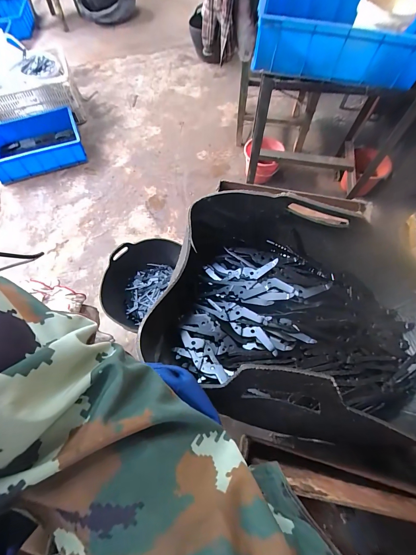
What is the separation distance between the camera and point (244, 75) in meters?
1.450

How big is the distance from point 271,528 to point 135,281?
1144 millimetres

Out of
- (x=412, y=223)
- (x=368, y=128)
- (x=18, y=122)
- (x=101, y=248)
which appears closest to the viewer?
(x=412, y=223)

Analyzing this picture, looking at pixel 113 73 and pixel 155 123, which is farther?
pixel 113 73

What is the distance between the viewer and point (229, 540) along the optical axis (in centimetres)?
13.8

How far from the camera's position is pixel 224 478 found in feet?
0.522

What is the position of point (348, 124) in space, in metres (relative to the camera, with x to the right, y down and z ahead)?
(0.908, -0.989, 1.796)

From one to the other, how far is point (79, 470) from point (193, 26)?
274.6cm

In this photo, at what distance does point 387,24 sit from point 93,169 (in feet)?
5.183

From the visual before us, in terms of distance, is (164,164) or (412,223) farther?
(164,164)

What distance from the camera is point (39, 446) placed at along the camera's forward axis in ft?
0.509

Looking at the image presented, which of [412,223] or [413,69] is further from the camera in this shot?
[413,69]

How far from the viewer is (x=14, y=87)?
1750 millimetres

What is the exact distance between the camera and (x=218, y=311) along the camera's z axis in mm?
449

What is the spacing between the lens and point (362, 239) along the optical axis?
1.397 ft

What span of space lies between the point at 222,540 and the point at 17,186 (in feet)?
6.690

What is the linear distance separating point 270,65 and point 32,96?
5.407ft

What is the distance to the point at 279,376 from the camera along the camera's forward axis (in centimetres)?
29.8

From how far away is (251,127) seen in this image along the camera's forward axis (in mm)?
1634

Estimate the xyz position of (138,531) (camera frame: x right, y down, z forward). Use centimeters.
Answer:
(-3.6, 13.1, 13.7)

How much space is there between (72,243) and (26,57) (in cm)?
131.9

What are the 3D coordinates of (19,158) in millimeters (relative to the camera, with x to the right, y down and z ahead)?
(-1101, -689, 1565)

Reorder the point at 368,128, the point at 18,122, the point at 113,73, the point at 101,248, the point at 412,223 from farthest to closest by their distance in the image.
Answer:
the point at 113,73 > the point at 18,122 > the point at 368,128 > the point at 101,248 > the point at 412,223
